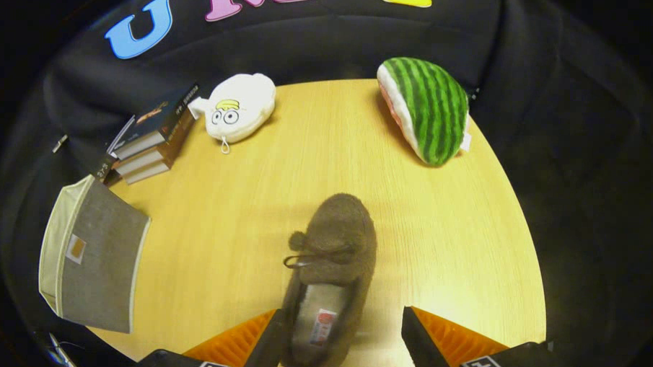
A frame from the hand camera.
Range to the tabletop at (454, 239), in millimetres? 277 millimetres
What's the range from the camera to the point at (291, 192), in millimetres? 376 millimetres
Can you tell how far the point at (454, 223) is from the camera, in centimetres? 29.2 centimetres
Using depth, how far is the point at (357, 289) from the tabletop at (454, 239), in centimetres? 16.6 centimetres
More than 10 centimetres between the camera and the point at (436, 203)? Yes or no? yes
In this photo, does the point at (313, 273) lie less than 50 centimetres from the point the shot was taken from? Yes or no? yes
